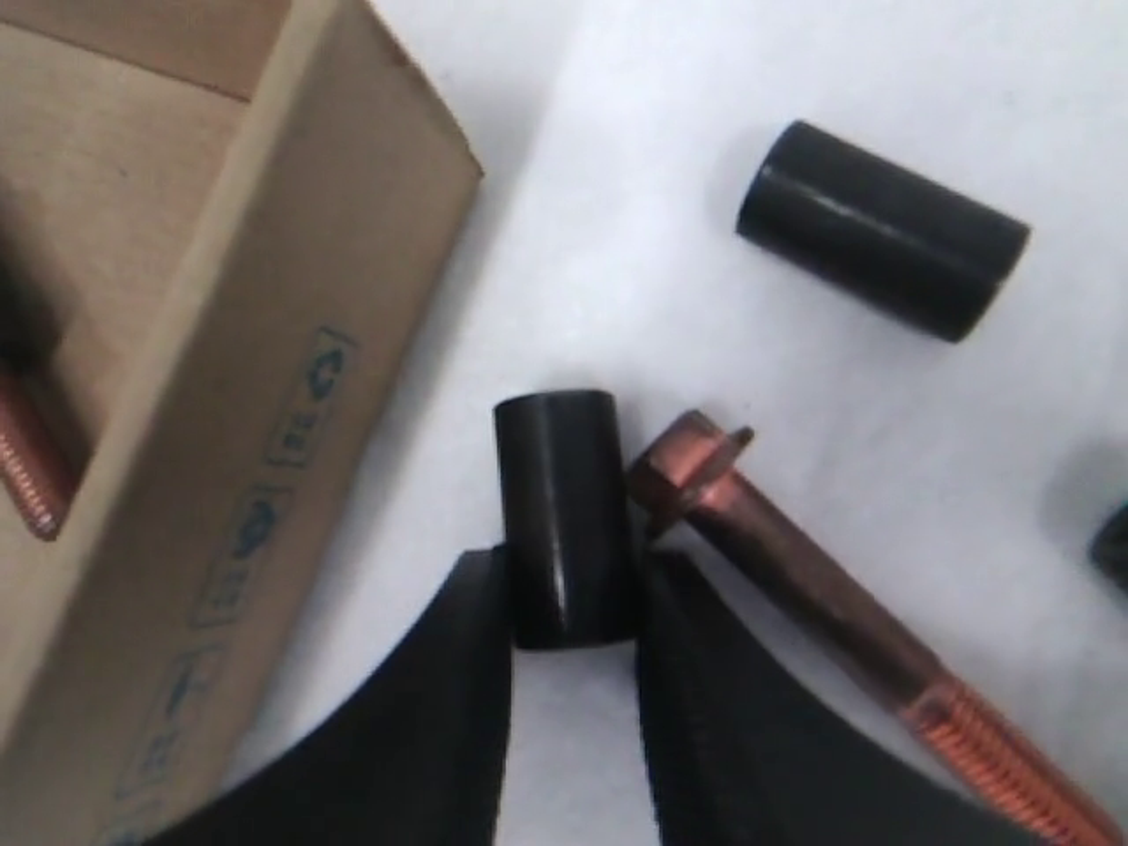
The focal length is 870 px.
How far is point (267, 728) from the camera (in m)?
0.123
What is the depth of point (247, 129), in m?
0.079
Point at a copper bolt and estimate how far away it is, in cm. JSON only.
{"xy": [831, 607], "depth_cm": 10.4}
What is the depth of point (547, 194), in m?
0.125
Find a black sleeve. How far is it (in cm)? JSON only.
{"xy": [564, 512], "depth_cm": 10.8}
